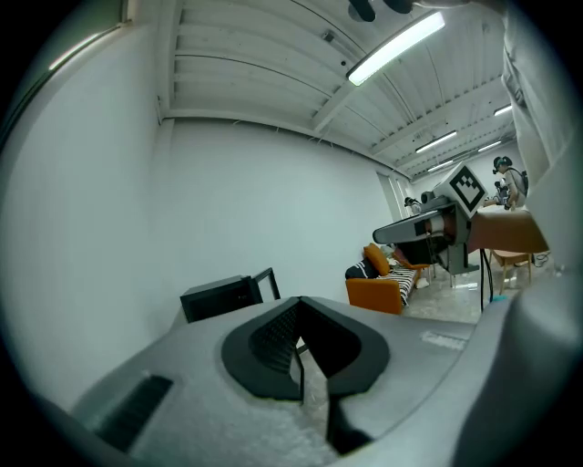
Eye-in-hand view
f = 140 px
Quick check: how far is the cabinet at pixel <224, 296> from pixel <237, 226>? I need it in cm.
I'd say 62 centimeters.
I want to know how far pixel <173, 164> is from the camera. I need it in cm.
About 93 centimeters from the camera.
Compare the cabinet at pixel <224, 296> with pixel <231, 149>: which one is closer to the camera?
Pretty sure it's the cabinet at pixel <224, 296>.
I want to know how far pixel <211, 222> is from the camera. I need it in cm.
Pixel <211, 222> sits about 104 centimeters away.
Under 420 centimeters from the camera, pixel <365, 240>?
yep
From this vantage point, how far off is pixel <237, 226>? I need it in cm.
It's roughly 114 centimeters from the lens.
